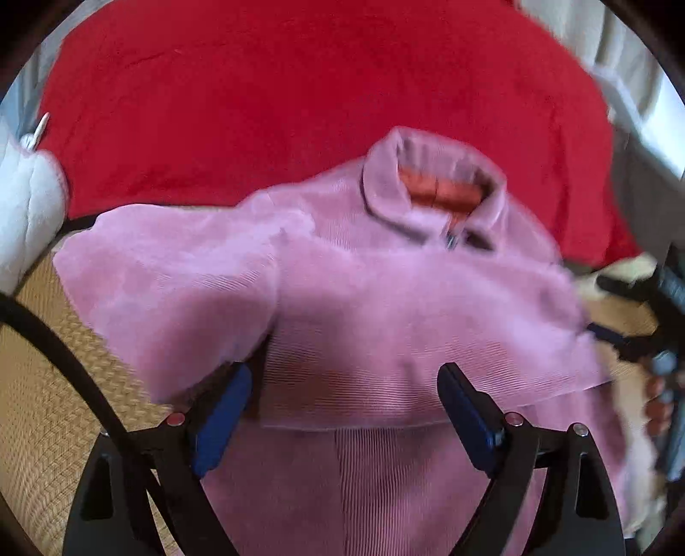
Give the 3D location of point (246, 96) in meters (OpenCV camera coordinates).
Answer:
(-0.111, -0.224, 0.230)

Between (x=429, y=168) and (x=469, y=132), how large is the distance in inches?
3.86

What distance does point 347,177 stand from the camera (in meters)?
0.27

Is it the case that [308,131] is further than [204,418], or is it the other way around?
[308,131]

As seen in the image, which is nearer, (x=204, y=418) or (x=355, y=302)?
(x=204, y=418)

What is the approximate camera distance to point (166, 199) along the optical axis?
26.4 centimetres

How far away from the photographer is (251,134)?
25.4cm

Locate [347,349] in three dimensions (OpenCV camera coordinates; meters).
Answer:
(0.003, 0.032, 0.142)

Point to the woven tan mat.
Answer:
[51,410]

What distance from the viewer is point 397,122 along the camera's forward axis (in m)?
0.26

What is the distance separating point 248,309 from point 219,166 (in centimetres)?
22.4

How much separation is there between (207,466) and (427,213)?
0.27 metres

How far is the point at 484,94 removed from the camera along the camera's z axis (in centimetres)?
24.1

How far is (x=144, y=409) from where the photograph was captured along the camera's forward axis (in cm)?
14.0

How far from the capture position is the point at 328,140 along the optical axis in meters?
0.27

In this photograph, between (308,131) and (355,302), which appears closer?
(355,302)

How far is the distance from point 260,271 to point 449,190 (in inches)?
9.02

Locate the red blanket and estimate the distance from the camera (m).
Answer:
[278, 107], 0.243 m

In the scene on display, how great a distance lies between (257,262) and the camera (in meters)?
0.15
